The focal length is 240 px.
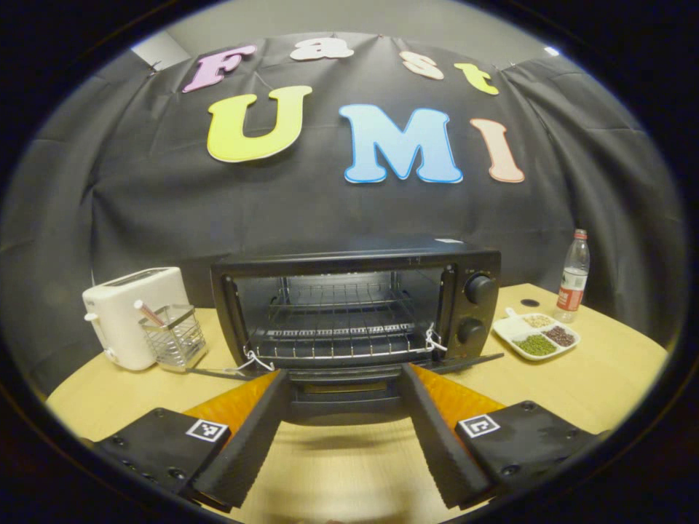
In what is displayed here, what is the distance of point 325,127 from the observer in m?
0.577

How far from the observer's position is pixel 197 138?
517 millimetres

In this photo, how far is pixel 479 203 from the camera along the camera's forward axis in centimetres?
64.4

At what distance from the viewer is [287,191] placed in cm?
58.9

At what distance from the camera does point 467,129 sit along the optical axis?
2.046 ft

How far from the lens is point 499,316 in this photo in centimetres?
45.3

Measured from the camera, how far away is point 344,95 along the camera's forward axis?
0.571m

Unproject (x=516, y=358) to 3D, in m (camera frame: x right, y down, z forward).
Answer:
(0.290, 0.184, 0.289)

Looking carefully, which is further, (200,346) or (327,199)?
(327,199)

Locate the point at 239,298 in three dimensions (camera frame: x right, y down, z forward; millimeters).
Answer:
(-138, 51, 268)

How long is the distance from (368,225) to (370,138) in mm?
301

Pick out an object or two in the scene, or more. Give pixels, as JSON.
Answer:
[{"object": "smooth pale toaster", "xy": [127, 313]}, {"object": "divided food tray", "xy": [534, 337]}, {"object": "wire-mesh basket", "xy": [175, 342]}, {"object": "boxy black oven", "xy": [353, 306]}]

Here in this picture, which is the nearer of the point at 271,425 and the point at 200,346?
the point at 271,425

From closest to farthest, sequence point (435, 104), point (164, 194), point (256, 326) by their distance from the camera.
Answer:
point (256, 326)
point (164, 194)
point (435, 104)

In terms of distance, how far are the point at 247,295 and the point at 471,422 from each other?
0.306 meters

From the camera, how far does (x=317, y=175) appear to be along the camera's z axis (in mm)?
593

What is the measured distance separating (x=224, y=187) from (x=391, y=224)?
0.486 metres

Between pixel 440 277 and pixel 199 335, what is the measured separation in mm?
435
